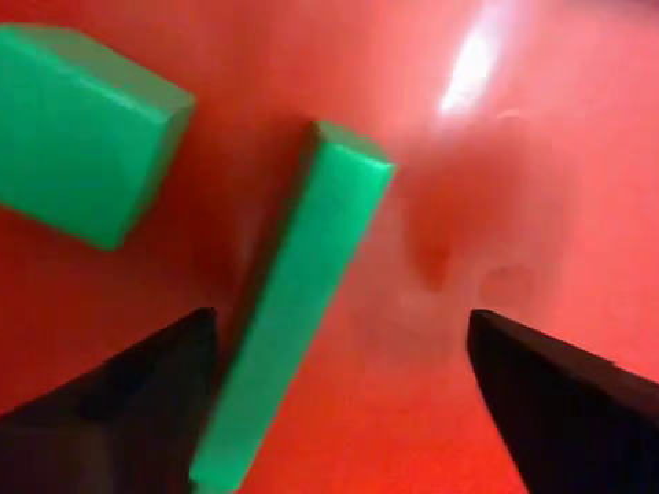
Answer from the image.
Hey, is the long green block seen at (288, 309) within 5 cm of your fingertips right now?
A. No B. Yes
B
